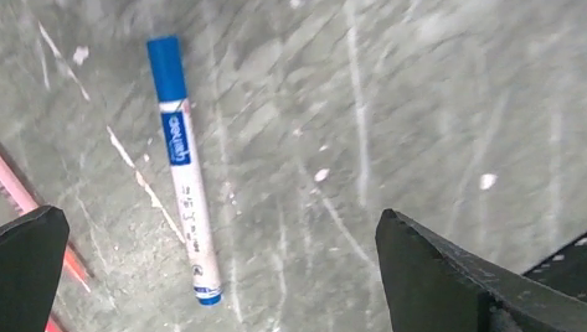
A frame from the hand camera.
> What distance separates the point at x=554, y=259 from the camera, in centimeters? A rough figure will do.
Roughly 37 centimeters.
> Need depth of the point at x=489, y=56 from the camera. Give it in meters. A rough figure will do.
Roughly 0.31 meters.
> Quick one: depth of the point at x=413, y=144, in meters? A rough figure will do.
Roughly 0.31 meters.
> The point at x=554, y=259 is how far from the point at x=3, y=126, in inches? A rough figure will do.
Roughly 13 inches.
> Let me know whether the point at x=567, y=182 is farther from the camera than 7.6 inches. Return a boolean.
True
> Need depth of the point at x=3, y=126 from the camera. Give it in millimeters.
Roughly 248 millimeters.
